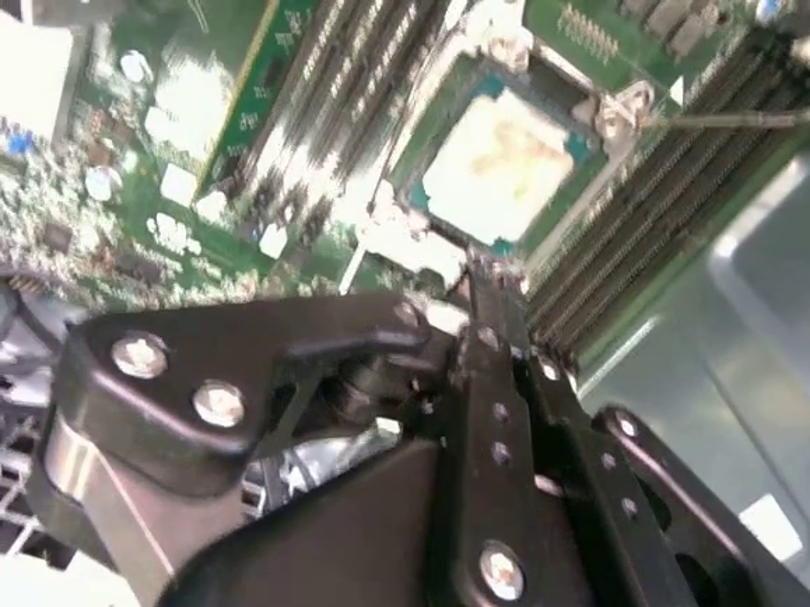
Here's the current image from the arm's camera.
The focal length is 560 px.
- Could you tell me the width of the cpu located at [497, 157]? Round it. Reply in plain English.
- Somewhere near 0.04m.
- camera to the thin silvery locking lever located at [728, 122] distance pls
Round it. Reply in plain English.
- Its depth is about 0.19m.
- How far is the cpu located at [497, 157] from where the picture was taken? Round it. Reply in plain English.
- Roughly 0.19m from the viewpoint.
